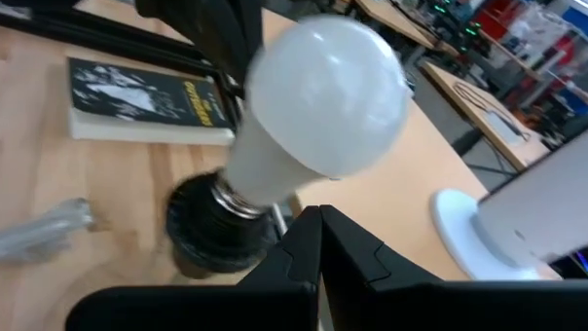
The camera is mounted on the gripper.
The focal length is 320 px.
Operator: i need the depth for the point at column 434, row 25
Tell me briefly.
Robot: Close to 284.8 centimeters.
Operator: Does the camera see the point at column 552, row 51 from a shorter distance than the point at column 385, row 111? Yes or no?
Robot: no
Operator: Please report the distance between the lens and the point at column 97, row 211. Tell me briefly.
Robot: 32.4 centimeters or so.
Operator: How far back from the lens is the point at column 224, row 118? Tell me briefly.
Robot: That's 49.4 centimeters.
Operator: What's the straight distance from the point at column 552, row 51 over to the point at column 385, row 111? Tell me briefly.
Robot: About 499.9 centimeters, straight-line.
